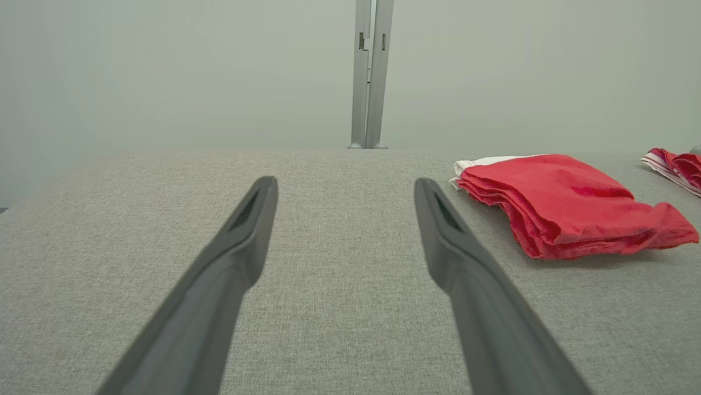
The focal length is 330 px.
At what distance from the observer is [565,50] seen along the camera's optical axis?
765mm

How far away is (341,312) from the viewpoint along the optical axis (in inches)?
10.02

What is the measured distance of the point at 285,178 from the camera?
414 millimetres

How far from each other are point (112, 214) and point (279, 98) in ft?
1.64

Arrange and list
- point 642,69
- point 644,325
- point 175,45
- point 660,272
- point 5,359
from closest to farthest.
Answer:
point 5,359, point 644,325, point 660,272, point 175,45, point 642,69

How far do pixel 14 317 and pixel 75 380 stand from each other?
0.09 m

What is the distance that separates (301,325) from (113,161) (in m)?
0.41

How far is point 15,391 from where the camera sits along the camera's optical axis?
197mm

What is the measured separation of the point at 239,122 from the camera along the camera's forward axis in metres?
0.79

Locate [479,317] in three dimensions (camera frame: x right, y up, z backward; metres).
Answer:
(0.028, -0.026, -0.074)

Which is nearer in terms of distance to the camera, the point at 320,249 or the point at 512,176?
the point at 320,249

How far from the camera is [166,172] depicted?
42.8 centimetres

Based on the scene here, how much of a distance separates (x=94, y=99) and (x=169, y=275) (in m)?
0.70

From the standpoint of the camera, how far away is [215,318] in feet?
0.21

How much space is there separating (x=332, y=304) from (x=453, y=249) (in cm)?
18.9

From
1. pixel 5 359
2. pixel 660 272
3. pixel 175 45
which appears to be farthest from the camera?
pixel 175 45

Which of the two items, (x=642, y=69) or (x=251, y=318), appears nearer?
(x=251, y=318)

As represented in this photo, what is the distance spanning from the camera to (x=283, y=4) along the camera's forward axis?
65.9 cm

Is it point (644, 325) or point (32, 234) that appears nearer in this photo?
point (644, 325)

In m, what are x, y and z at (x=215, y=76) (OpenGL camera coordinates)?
(-0.310, 0.277, -0.726)

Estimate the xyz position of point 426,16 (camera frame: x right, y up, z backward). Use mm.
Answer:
(167, 396, -699)

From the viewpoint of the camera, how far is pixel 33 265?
28.1 centimetres

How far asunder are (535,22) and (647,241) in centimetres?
63.4
